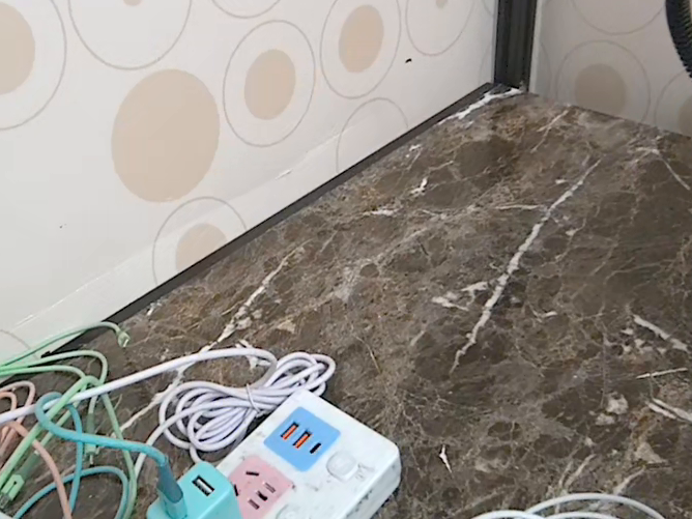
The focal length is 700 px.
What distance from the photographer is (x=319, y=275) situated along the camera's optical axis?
0.569 meters

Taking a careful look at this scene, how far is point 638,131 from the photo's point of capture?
2.279 feet

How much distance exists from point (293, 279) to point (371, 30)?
0.871ft

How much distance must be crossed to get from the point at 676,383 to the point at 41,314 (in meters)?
0.459

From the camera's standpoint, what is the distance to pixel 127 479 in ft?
1.380

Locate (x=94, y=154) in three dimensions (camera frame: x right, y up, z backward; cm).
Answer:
(-20.3, 7.7, -53.0)

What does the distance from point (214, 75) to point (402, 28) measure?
22.5cm

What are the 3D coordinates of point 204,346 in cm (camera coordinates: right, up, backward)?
(-11.1, -6.2, -51.2)

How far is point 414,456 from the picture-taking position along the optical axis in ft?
1.402

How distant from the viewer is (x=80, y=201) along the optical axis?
1.758ft

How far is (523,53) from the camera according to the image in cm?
83.1

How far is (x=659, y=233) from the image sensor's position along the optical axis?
57.4cm

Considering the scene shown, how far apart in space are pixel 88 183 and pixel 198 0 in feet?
0.532

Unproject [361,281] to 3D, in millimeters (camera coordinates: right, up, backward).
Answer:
(6, -18, -559)

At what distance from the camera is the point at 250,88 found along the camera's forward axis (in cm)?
61.8

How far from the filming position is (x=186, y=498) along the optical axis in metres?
0.320
